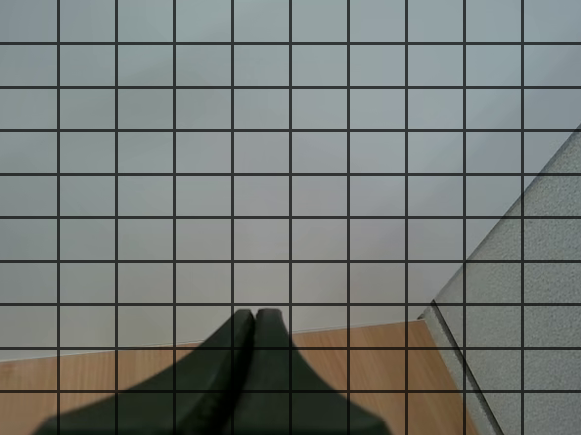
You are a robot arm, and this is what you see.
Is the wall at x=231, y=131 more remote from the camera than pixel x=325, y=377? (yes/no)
No.
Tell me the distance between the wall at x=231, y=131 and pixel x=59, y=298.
251mm.
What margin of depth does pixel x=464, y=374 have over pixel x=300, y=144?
214mm.
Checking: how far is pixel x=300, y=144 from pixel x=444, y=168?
145mm.
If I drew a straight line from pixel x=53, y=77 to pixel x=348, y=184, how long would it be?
223mm.
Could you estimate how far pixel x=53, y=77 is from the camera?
217mm.
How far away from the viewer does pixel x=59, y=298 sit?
369mm.
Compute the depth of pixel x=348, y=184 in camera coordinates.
331mm.
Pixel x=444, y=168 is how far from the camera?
343mm.
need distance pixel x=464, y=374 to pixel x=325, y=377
191mm.
